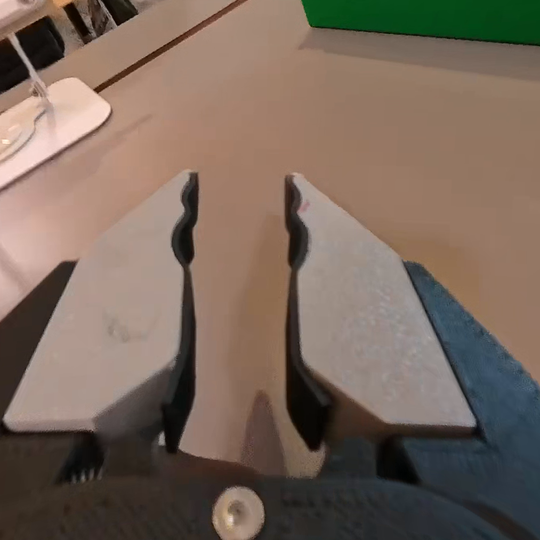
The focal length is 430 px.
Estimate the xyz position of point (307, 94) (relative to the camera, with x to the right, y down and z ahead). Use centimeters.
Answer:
(2.8, -13.8, 31.8)

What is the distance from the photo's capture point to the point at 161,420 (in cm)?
7.5

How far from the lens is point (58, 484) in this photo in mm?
59

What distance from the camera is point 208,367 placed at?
206 millimetres

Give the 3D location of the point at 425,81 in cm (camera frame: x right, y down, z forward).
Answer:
(10.6, -13.3, 28.9)

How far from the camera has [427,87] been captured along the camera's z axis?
285 mm

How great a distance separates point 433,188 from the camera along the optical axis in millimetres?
233

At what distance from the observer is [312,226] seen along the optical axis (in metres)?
0.105

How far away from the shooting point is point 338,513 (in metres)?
0.055

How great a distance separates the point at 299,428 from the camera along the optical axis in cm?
8.3

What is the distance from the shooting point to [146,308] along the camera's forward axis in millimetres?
82
